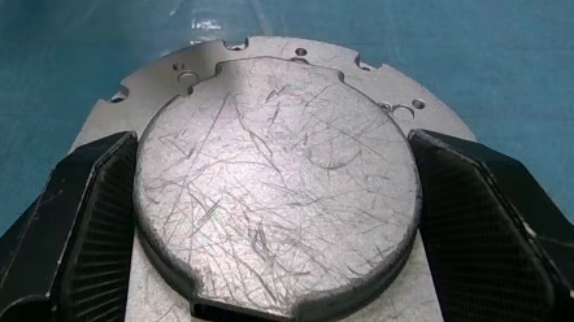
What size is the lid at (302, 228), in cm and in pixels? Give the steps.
Physical size: about 4.9 cm
Opposite edges: (192, 90), (363, 304)
Size in pixels = sqrt((363 - 192)^2 + (304 - 90)^2) = 274 px
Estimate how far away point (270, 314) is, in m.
0.073
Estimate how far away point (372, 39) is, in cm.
20.7
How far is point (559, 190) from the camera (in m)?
0.157
